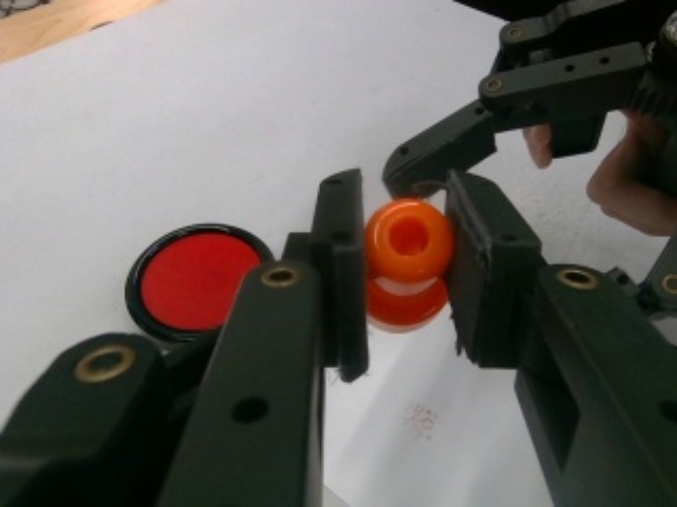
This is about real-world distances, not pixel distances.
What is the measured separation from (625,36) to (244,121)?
0.233 meters

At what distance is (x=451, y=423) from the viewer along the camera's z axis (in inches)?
7.73

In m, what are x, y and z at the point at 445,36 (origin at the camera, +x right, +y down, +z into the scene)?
(0.099, -0.200, 0.415)

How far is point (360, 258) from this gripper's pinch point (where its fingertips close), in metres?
0.024

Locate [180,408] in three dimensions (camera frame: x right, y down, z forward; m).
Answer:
(-0.023, 0.023, 0.069)

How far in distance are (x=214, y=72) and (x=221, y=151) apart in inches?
3.52

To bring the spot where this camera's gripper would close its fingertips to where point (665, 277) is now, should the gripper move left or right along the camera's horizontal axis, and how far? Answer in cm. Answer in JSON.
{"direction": "right", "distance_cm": 7.2}

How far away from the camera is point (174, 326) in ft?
0.669

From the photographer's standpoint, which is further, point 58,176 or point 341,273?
point 58,176

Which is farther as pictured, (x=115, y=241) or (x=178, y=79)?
(x=178, y=79)

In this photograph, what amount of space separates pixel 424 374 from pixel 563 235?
13.4 cm

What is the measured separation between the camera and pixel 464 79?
37.1cm

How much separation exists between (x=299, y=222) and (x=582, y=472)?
8.45 inches

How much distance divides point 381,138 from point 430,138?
171 millimetres

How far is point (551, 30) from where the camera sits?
14.7cm

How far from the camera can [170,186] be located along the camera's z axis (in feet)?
0.892

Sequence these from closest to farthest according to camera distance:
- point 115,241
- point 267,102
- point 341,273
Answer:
1. point 341,273
2. point 115,241
3. point 267,102

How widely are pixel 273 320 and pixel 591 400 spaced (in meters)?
0.045

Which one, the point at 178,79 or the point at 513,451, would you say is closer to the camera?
the point at 513,451

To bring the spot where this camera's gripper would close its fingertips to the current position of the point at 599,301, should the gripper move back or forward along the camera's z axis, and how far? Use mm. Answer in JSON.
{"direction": "back", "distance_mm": 37}

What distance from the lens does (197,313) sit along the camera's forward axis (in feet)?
0.685

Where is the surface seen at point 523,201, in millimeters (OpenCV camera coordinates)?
(119, -33, 286)

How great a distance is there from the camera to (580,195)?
0.294 metres

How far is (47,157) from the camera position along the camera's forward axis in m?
0.279

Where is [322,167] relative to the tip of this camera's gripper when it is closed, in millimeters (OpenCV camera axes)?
(-22, -50, 185)

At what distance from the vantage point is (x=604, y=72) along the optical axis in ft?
0.439

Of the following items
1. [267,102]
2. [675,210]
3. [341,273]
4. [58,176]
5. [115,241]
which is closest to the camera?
[341,273]
